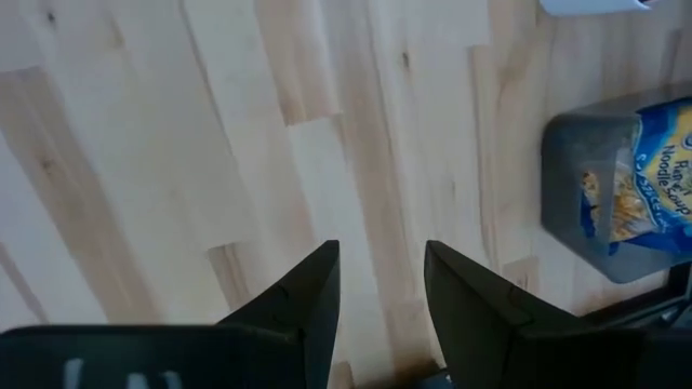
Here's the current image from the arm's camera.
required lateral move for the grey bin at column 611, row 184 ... Right.
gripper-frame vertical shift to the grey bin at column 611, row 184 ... 3.1 centimetres down.
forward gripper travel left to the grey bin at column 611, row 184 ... 16.1 centimetres.
